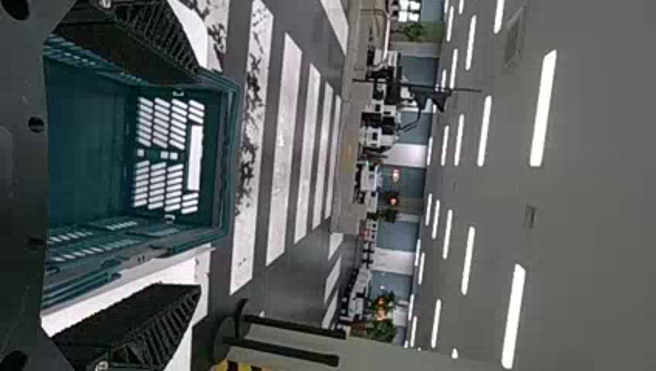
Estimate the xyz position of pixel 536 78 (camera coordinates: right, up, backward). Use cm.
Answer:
(256.6, 131.0, -410.7)

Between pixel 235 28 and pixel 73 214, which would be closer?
pixel 73 214

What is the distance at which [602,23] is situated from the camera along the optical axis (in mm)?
2841

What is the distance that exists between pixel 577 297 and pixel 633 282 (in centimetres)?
64.2

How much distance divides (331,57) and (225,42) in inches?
130.95

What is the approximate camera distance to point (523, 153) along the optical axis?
13.876 feet

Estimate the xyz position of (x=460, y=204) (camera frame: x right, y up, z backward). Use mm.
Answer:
(2964, -470, -7520)

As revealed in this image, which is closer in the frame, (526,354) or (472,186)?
(526,354)

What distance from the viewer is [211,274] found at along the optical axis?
2.257 meters

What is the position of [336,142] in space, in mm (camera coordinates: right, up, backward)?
(159, 783, -6424)

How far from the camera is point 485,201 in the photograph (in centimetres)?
565.4

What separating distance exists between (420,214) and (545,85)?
1086.1cm

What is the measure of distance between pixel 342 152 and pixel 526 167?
142.90 inches

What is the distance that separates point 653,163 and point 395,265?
12.843 metres

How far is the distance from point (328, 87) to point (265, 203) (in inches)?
107.43

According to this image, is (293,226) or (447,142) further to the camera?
(447,142)

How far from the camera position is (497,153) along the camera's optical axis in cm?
526.1

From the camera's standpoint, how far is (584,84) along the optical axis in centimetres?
299.6

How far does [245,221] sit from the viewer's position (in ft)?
8.862

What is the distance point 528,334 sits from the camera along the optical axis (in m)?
3.472

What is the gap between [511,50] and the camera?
5052 millimetres

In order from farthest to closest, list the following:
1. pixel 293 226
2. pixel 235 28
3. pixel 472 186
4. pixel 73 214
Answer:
pixel 472 186 > pixel 293 226 > pixel 235 28 > pixel 73 214

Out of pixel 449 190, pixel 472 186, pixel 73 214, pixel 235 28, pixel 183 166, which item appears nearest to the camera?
pixel 73 214
